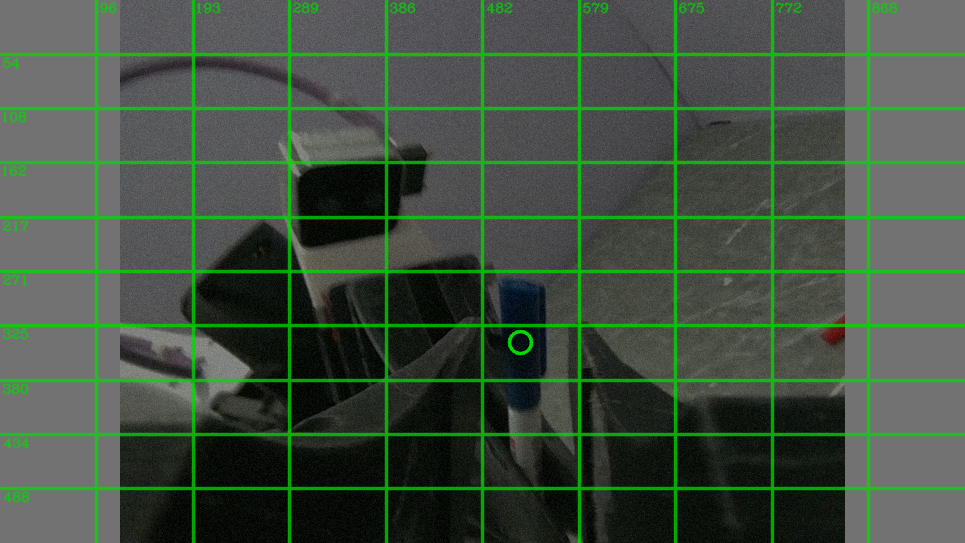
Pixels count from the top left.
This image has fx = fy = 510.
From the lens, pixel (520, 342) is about 14.8 cm away.
